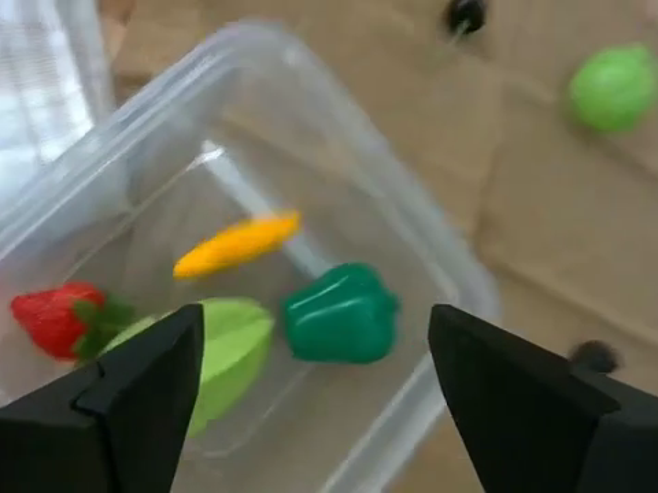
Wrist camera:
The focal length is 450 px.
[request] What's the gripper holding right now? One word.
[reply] Nothing
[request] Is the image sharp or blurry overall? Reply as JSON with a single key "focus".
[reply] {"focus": "blurry"}
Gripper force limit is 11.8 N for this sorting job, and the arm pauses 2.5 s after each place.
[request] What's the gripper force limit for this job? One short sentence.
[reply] The gripper force limit is 11.8 N.
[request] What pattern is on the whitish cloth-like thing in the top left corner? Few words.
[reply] Faint grid of checks
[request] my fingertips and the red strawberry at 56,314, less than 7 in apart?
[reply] yes
